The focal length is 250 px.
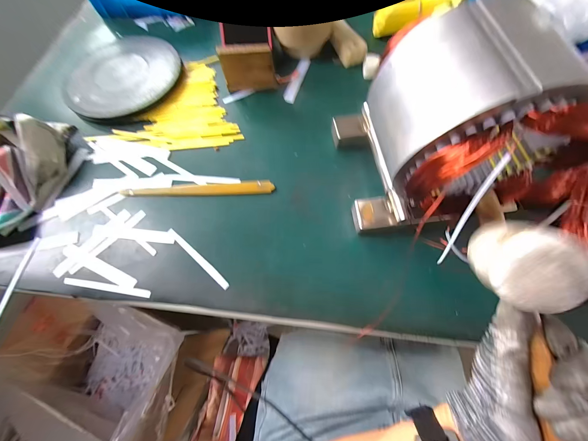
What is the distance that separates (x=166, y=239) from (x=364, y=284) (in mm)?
260

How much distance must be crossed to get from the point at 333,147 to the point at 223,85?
22.6 centimetres

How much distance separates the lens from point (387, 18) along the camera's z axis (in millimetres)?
441

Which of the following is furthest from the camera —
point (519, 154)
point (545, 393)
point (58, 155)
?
point (58, 155)

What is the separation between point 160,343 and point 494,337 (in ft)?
1.91

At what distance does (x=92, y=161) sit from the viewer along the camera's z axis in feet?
1.23

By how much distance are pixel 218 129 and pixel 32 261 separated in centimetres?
29.9

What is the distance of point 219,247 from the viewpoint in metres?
0.32

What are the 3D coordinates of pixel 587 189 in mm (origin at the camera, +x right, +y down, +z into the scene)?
(367, -38, 311)

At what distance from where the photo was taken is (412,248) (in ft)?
1.02

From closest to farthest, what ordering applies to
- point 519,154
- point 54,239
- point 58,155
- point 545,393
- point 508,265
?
1. point 508,265
2. point 545,393
3. point 519,154
4. point 54,239
5. point 58,155

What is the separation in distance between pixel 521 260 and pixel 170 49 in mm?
570

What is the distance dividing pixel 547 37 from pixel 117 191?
481 mm

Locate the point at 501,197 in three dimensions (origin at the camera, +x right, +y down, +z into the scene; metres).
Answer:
(0.220, -0.024, 0.263)

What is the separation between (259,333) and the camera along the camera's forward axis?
2.996 feet

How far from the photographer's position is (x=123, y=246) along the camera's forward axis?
321mm

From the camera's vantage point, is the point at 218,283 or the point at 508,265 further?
the point at 218,283

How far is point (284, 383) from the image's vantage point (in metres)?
0.42

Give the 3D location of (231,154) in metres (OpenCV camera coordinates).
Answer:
(-0.095, -0.101, 0.380)

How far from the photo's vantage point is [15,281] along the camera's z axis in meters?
0.30

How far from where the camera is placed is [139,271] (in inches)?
12.14

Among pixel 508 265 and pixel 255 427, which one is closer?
pixel 508 265
